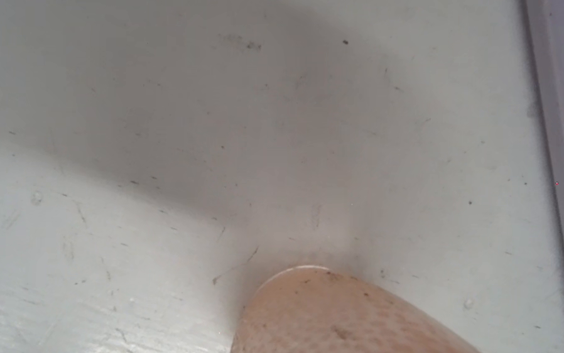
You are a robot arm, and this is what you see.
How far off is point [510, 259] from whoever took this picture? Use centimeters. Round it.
17 centimeters
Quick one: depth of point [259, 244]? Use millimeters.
148 millimeters
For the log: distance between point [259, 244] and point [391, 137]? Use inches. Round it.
2 inches
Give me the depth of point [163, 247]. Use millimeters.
140 millimeters
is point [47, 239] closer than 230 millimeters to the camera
yes
